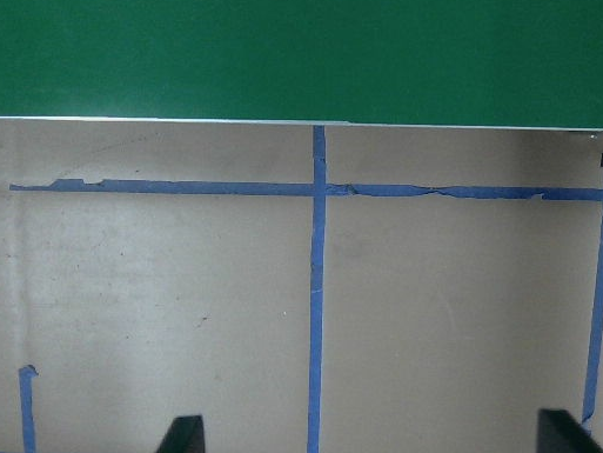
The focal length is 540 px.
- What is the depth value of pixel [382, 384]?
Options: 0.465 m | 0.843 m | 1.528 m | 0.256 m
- 0.465 m
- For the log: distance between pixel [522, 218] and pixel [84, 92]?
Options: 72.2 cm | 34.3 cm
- 34.3 cm
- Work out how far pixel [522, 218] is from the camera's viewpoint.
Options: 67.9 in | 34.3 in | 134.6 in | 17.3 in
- 17.3 in
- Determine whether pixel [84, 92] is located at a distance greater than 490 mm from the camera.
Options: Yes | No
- No
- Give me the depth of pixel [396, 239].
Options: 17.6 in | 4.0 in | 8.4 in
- 17.6 in
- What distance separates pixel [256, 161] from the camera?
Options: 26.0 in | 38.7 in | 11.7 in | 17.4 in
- 17.4 in
